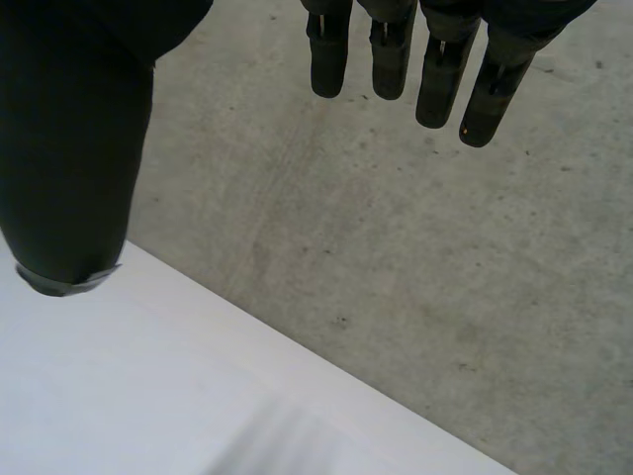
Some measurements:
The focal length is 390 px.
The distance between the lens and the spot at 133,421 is 0.349 m.
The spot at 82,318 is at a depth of 0.456 m.
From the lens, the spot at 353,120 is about 0.647 m away.
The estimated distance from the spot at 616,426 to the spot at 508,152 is 0.430 m.
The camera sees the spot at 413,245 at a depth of 0.630 m.
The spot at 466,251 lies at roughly 0.609 m from the camera.
